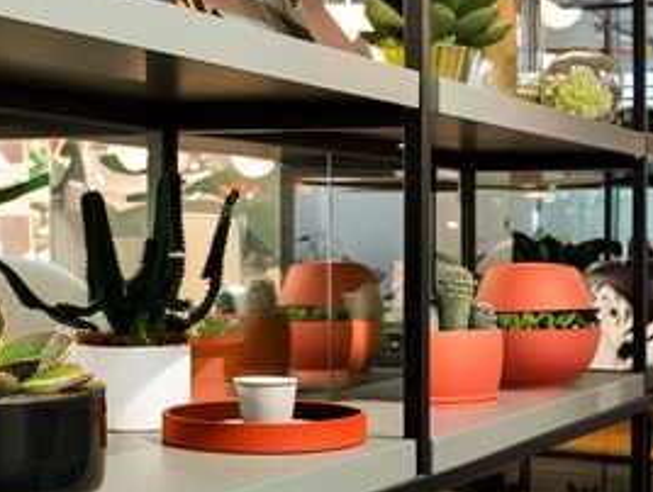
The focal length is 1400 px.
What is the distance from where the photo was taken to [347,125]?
4.93ft

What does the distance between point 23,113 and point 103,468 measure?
57cm

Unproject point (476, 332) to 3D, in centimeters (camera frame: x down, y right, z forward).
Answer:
(12, 20, 189)

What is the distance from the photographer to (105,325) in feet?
5.10

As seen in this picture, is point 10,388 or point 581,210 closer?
point 10,388

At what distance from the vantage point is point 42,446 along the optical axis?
98cm

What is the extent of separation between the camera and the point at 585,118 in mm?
2150

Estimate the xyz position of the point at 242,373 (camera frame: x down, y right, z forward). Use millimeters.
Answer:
(160, -105, 1767)

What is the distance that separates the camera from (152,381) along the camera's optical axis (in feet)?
4.80

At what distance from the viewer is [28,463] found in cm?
97

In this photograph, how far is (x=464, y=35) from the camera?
6.34 feet

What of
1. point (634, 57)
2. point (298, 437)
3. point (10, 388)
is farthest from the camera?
point (634, 57)

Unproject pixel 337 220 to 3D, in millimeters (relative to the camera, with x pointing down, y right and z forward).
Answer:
(-33, 14, 1786)

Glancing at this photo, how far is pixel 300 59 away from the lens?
124 cm

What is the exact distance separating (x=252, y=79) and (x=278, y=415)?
335 millimetres

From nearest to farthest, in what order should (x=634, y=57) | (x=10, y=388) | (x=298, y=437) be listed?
(x=10, y=388)
(x=298, y=437)
(x=634, y=57)

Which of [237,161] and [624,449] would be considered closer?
[237,161]

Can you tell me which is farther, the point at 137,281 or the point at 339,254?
the point at 339,254

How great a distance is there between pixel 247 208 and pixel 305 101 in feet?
1.12

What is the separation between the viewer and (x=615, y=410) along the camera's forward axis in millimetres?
2272

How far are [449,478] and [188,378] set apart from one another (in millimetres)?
310

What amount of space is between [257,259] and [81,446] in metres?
0.79

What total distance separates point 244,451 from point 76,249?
36 centimetres
